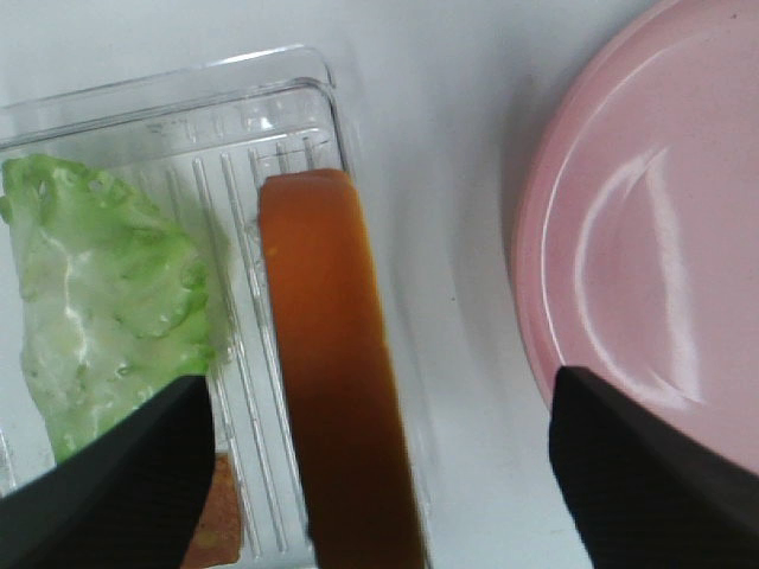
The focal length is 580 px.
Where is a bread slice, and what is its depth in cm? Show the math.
Position in the image: (338, 391)
Edge pixels: (284, 384), (390, 365)
Size in pixels = √((390 − 284)² + (384 − 365)²) = 108 px
True size ≈ 1.8 cm
Distance from the camera = focal length × true size ÷ size in pixels = 580 × 1.8 ÷ 108 = 9.7 cm
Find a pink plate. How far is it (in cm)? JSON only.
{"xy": [639, 261], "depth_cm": 22.4}
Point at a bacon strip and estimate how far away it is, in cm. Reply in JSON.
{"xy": [219, 529], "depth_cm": 23.3}
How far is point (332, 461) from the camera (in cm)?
9.4
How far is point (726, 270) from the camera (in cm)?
22.4
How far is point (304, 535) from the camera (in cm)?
23.9
